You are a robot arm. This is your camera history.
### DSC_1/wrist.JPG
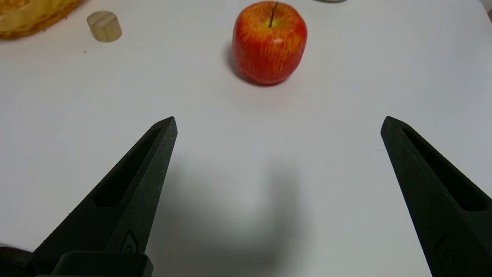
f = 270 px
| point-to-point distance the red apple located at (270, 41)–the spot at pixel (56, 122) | 215 millimetres |
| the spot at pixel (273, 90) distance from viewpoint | 308 millimetres |
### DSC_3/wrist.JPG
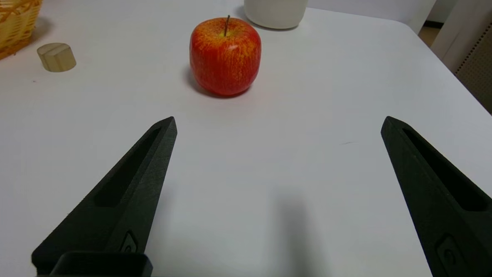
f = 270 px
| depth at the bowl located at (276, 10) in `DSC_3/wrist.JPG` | 439 millimetres |
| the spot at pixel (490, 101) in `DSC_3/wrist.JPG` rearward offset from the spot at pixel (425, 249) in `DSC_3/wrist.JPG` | 972 millimetres |
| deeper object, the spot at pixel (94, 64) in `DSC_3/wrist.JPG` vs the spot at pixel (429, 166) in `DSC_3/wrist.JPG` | the spot at pixel (94, 64) in `DSC_3/wrist.JPG` |
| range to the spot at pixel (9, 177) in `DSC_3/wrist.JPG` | 210 millimetres |
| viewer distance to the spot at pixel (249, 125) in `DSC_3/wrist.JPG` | 280 millimetres |
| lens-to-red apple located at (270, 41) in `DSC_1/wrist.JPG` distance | 257 millimetres |
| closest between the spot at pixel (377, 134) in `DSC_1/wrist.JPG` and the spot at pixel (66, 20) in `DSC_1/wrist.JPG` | the spot at pixel (377, 134) in `DSC_1/wrist.JPG` |
